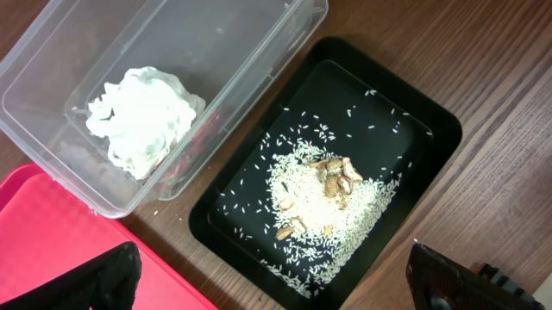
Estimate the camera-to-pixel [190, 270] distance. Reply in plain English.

Seen from the camera, pixel [190, 270] lies at a depth of 33.7 centimetres.

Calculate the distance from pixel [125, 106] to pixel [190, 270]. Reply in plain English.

The segment joining pixel [125, 106] and pixel [190, 270] has a length of 20.8 centimetres.

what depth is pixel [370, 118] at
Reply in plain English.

Relative to the camera, pixel [370, 118] sits at a depth of 33.2 centimetres.

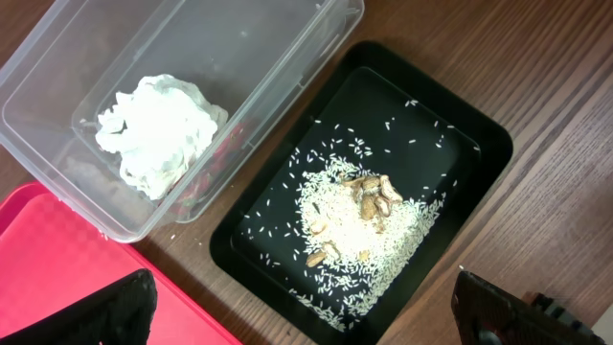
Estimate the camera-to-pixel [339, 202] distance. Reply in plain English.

Seen from the camera, pixel [339, 202] lies at a depth of 33.0 centimetres.

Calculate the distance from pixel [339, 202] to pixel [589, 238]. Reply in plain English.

The segment joining pixel [339, 202] and pixel [589, 238] has a length of 26.0 centimetres.

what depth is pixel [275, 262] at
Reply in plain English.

Relative to the camera, pixel [275, 262] sits at a depth of 33.3 centimetres.

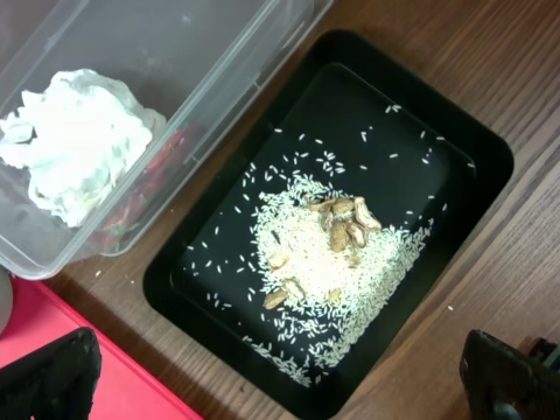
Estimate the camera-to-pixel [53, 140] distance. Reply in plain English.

Seen from the camera, pixel [53, 140] lies at a depth of 30.3 centimetres.

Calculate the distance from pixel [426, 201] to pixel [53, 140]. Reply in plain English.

The segment joining pixel [426, 201] and pixel [53, 140] has a length of 31.4 centimetres.

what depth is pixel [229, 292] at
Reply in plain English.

Relative to the camera, pixel [229, 292] sits at a depth of 33.0 centimetres.

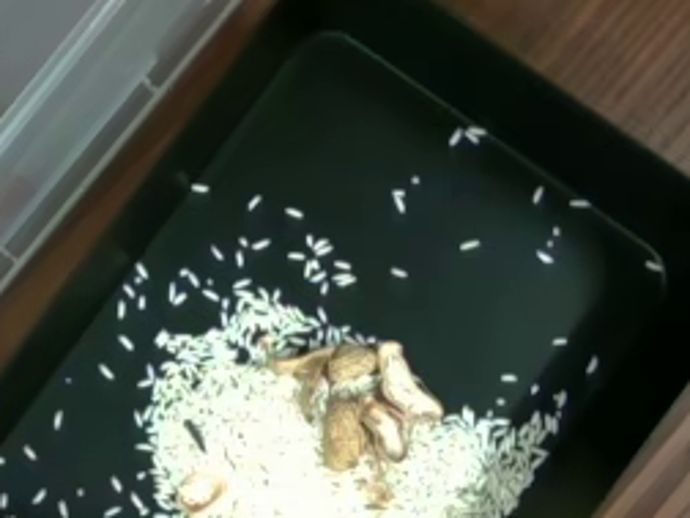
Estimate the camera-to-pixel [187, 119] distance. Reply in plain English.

Seen from the camera, pixel [187, 119] lies at a depth of 31.9 centimetres.

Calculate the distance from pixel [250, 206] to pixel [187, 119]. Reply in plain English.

The segment joining pixel [250, 206] and pixel [187, 119] has a length of 4.2 centimetres.

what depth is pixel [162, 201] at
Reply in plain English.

Relative to the camera, pixel [162, 201] sits at a depth of 33.0 centimetres.

